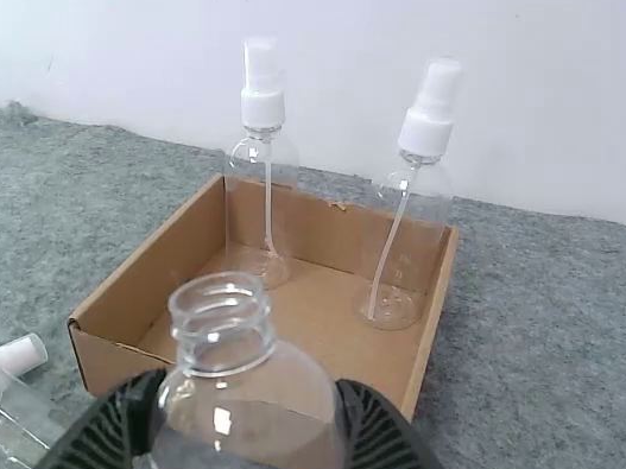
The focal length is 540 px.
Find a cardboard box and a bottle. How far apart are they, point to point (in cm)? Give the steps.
Cardboard box: at (120, 325), depth: about 27.1 cm
Bottle: at (410, 197), depth: about 26.4 cm
Gap across the image: about 15.8 cm
Depth gap = 27.1 - 26.4 = 0.7 cm
Straight-line distance = sqrt(gap across the image^2 + depth gap^2) = sqrt(15.8^2 + 0.7^2) = 15.8 cm
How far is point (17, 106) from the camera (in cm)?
52.1
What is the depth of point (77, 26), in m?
0.449
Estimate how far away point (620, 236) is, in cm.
36.1
